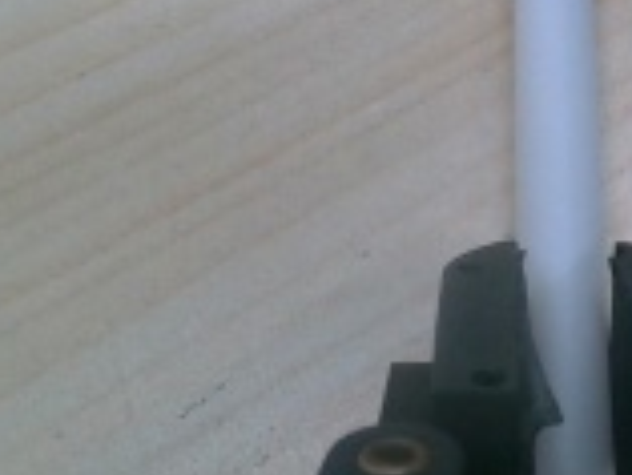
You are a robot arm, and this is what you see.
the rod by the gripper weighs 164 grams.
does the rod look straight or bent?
it looks straight
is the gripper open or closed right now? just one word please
open
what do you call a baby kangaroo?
a joey
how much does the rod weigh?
164 grams
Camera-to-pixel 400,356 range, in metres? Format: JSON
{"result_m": 0.113}
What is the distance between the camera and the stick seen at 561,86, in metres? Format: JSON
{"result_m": 0.120}
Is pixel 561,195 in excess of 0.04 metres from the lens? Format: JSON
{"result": true}
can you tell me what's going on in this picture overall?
a dark gripper is reaching in from the bottom right, with its jaws on either side of a smooth white rod. the rod runs up the right side of the view, over a pale surface with a wood grain look. the rest of the surface is mostly empty, and the picture is a bit blurry.
